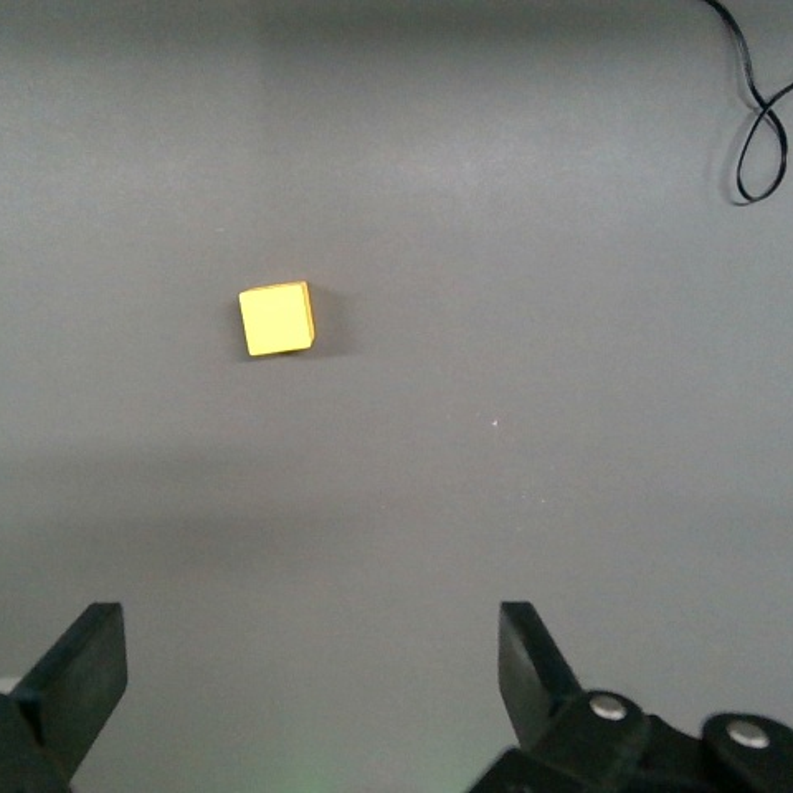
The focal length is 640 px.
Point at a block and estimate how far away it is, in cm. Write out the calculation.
Position in the image: (276, 313)
Edges: (243, 324), (311, 313)
Span in pixels = sqrt((311 - 243)^2 + (324 - 313)^2) = 69 px
Actual span: about 5.5 cm
Depth = focal length * actual span / span in pixels = 640 * 5.5 / 69 = 51.0 cm
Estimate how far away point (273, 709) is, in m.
0.632
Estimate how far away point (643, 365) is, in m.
0.556
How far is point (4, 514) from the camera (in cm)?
59.1
